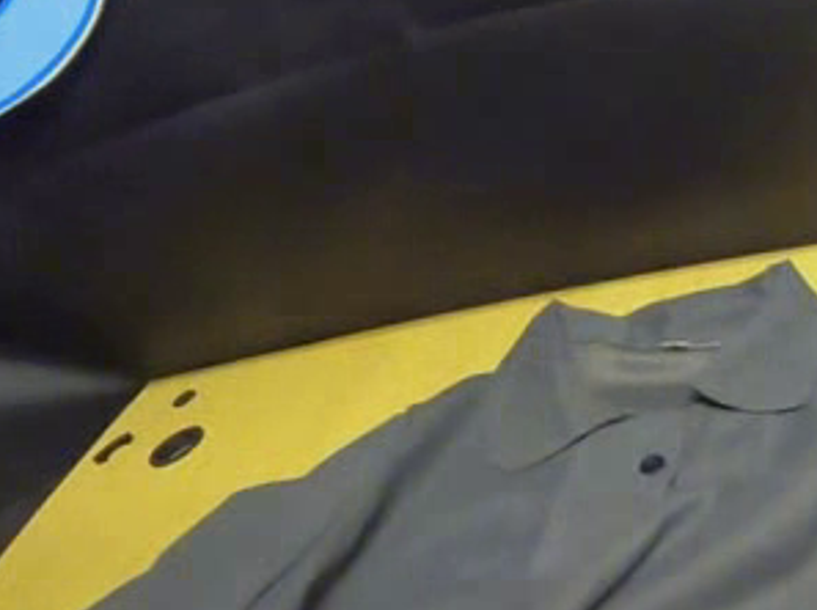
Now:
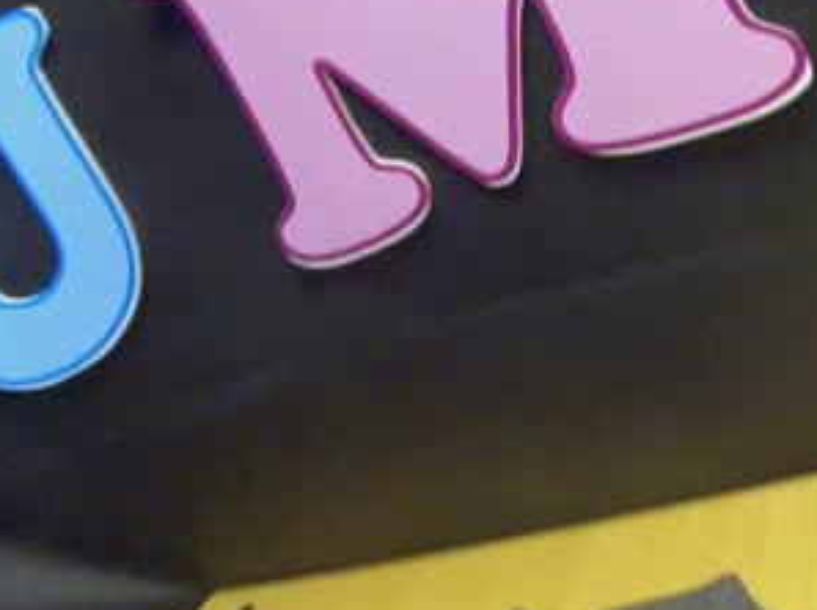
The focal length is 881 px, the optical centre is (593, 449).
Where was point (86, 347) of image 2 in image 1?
[31, 73]
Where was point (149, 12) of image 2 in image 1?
out of view
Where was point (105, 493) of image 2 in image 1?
[36, 258]
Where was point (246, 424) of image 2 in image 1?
[209, 164]
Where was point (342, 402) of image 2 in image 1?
[327, 133]
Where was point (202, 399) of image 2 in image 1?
[160, 135]
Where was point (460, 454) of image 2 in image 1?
[458, 198]
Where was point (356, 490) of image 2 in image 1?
[328, 244]
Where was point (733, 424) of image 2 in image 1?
[773, 174]
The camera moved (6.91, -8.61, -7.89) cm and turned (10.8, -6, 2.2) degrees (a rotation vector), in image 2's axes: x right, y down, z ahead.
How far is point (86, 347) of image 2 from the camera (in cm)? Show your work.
Same point in image 1: (31, 73)
Lens distortion: too large to triangulate
Depth by eye ≈ 62.9 cm
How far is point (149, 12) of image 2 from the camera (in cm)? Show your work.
Same point in image 1: out of view, so can't triangulate
Depth by eye ≈ 45.8 cm
